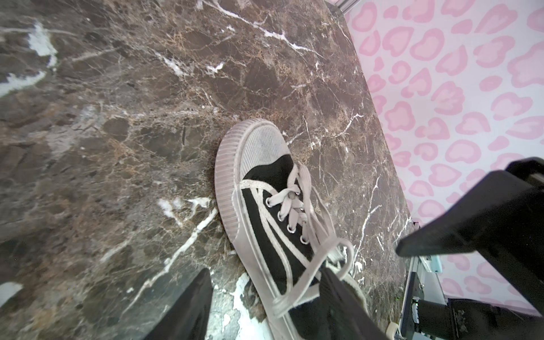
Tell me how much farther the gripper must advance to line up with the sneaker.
It's 6.1 cm.

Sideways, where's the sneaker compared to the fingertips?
About 1.9 cm right.

